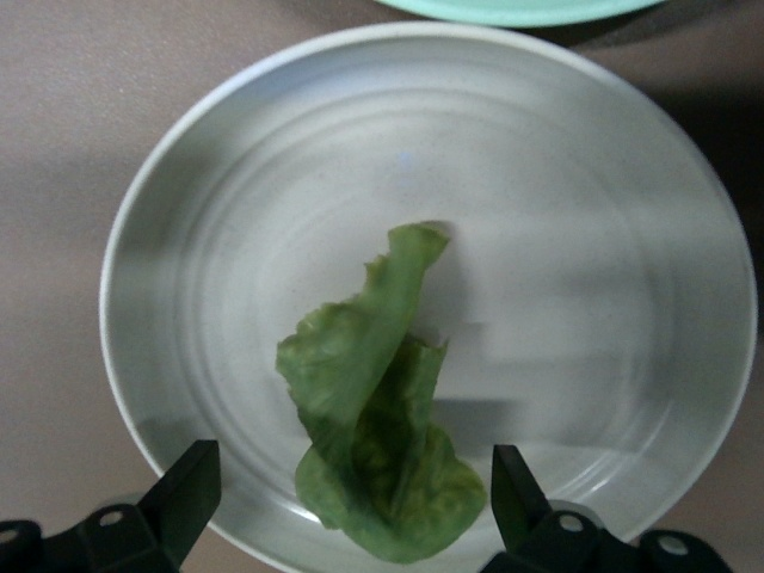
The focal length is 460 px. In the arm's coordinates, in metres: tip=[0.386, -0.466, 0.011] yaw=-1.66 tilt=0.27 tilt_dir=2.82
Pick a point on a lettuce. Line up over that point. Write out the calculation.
Lettuce: at (376, 448)
Where the gripper would land: (356, 466)
Offset right in the image ≈ 0.009 m
Offset up in the image ≈ 0.022 m
Image right, in the arm's axes = (cos(yaw), sin(yaw)) = (cos(-1.66), sin(-1.66)) = (-0.089, -0.996)
Image up, in the arm's axes = (-sin(yaw), cos(yaw)) = (0.996, -0.089)
Move = offset right × image right + offset up × image up = 0.009 × (-0.089, -0.996) + 0.022 × (0.996, -0.089) = (0.021, -0.011) m
Target = tip + move = (0.386, -0.466) + (0.021, -0.011) = (0.407, -0.477) m
Distance to move = √(0.021² + (-0.011)²) = 0.024 m
Lined up before moving (within 0.02 m)? 0.024 ≥ 0.02, so no
